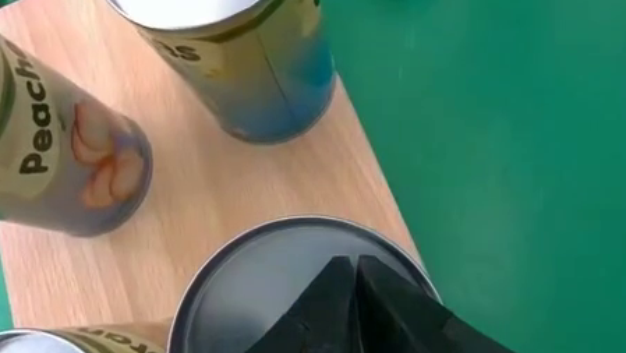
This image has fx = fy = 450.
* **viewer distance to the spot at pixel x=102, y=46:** 251 mm
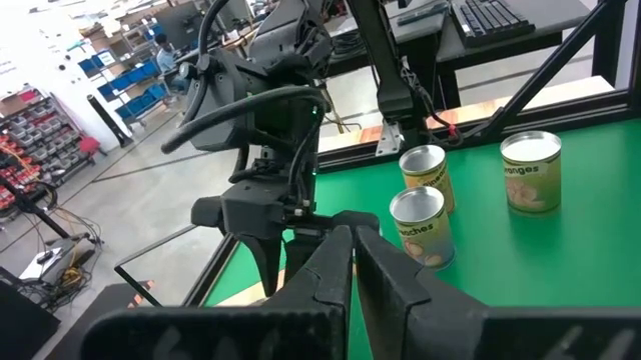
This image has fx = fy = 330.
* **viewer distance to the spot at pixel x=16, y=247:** 3276 mm
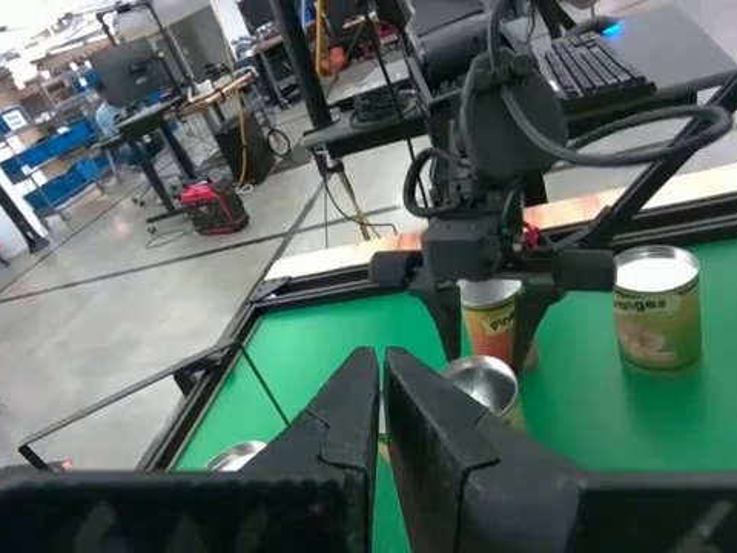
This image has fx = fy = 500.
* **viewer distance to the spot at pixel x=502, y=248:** 368 mm
